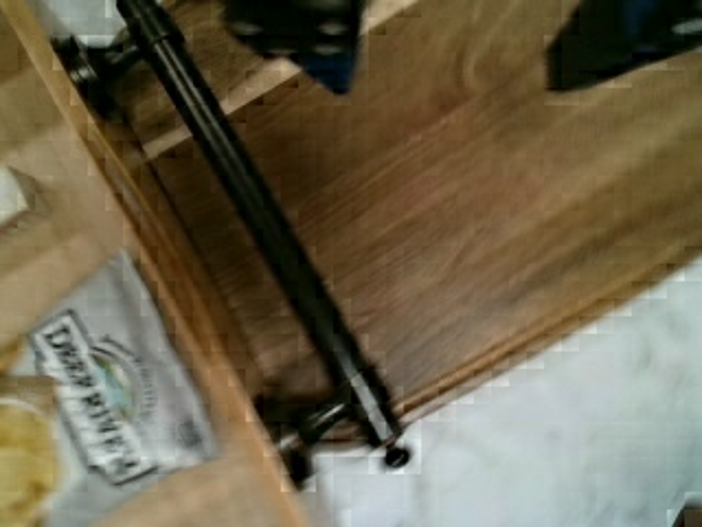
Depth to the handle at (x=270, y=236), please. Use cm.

34.8 cm.

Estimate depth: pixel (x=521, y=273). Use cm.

41.2 cm.

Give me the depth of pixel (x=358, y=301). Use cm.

41.2 cm.

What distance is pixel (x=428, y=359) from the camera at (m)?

0.406 m.

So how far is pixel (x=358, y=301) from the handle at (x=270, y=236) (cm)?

8.7 cm.

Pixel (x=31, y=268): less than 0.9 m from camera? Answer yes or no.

Yes.

